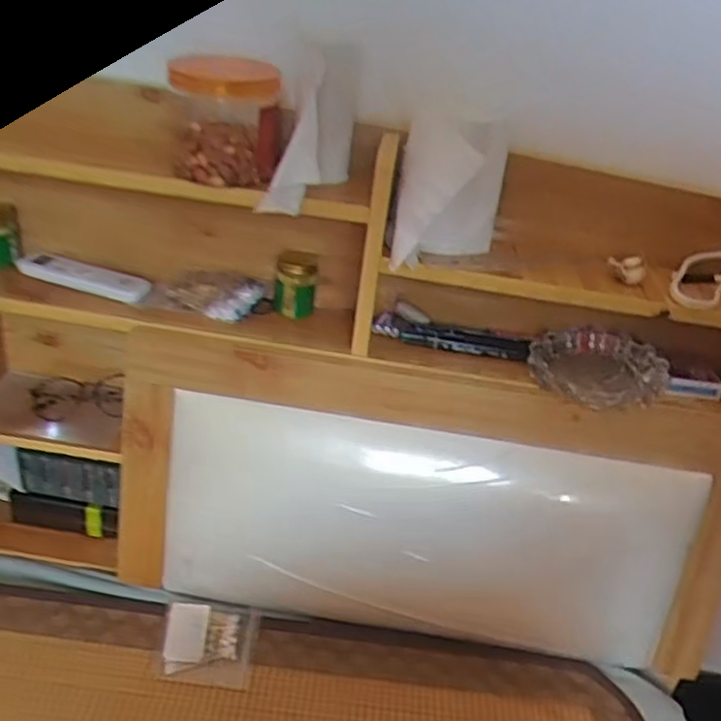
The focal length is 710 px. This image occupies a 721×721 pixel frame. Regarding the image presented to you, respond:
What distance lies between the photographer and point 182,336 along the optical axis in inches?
27.91

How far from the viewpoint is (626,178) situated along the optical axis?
0.695m

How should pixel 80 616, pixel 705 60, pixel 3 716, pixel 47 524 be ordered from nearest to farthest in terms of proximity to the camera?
pixel 705 60 → pixel 3 716 → pixel 80 616 → pixel 47 524

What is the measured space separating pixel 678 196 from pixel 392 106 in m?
0.294

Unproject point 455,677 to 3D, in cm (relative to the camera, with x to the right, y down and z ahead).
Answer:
(10.1, 33.5, 75.3)

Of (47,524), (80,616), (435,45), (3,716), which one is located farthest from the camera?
(47,524)

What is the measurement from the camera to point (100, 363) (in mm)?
835

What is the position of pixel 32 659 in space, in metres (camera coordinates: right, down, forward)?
(-0.329, 0.300, 0.717)

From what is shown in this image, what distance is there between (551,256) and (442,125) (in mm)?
189

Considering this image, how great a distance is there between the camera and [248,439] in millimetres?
715

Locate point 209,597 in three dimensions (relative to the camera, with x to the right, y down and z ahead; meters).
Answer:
(-0.166, 0.261, 0.787)

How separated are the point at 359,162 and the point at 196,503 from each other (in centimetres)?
38.2

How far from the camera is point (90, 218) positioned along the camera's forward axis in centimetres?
76.7

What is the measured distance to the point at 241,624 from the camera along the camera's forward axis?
766 mm

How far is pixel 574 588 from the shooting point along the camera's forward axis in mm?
750

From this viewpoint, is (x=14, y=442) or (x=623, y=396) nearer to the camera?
(x=623, y=396)

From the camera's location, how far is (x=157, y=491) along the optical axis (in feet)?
2.476

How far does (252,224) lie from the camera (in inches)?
28.87

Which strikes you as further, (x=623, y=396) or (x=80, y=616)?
(x=80, y=616)

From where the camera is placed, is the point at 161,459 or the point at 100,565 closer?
the point at 161,459

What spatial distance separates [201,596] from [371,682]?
20.7 centimetres

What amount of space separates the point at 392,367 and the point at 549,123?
279 mm

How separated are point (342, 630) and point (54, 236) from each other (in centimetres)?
53.6
